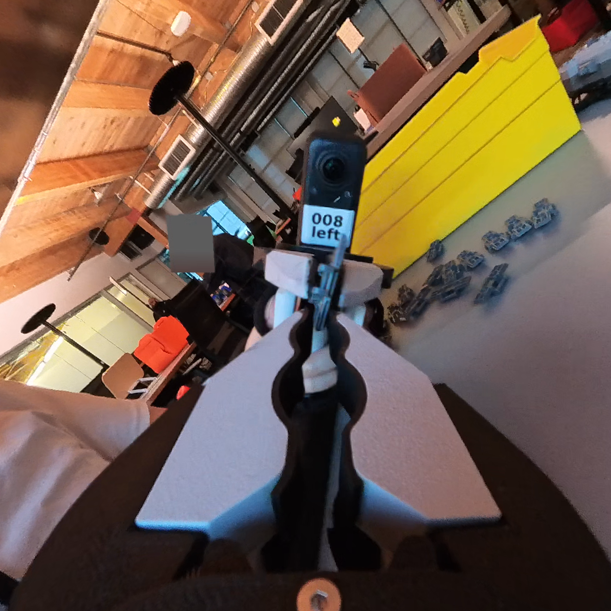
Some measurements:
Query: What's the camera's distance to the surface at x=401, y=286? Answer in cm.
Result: 41.4 cm
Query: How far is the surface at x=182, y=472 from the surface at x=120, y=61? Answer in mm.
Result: 5825 mm
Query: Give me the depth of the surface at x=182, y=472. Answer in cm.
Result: 7.1 cm
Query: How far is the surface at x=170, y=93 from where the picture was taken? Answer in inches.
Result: 105.0 in
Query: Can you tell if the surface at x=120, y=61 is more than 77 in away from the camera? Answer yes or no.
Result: Yes
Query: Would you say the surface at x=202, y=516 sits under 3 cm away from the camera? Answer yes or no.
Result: No
